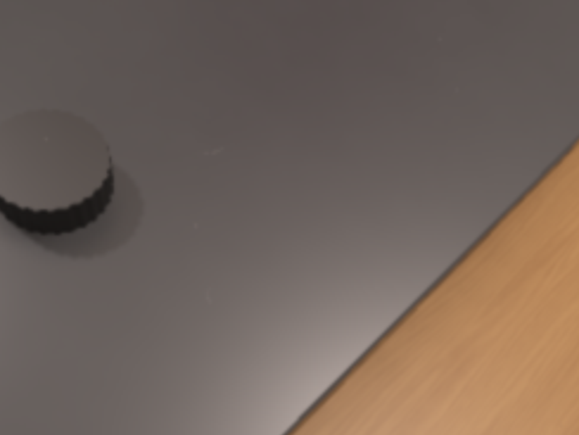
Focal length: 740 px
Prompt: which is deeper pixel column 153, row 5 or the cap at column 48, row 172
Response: pixel column 153, row 5

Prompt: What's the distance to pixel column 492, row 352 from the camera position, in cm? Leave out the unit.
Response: 106.8

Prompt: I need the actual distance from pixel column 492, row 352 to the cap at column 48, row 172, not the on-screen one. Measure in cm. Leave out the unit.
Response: 85.0

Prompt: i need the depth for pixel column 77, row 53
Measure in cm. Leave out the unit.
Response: 42.9

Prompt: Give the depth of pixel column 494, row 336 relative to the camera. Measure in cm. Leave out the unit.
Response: 108.3

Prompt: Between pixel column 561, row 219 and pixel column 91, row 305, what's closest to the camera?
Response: pixel column 91, row 305

